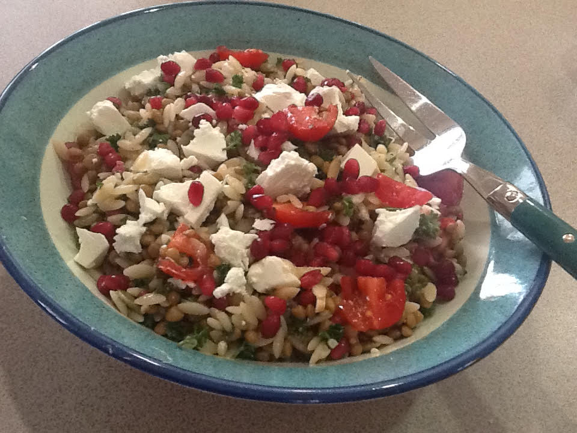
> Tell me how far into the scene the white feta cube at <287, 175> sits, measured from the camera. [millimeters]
368 millimeters
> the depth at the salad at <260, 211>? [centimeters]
37.3 centimeters
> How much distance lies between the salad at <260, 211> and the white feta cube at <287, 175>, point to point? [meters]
0.023 meters
